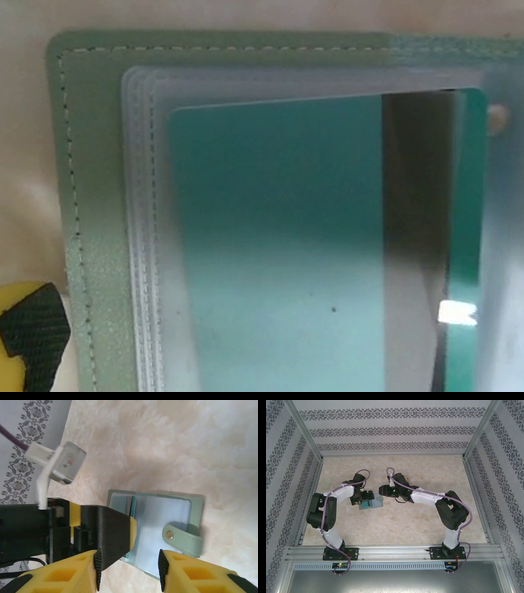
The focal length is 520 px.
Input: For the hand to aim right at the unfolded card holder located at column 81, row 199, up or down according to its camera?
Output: Go up to aim at the unfolded card holder located at column 81, row 199.
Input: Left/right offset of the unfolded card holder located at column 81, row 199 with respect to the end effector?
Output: For the unfolded card holder located at column 81, row 199: 4.3 cm left.
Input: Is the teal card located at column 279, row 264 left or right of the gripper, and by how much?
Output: Best guess: 0.6 cm left.
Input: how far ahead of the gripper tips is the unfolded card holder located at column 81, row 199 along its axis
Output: It's 1.0 cm.
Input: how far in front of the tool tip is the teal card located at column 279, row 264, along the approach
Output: The teal card located at column 279, row 264 is 0.5 cm ahead.
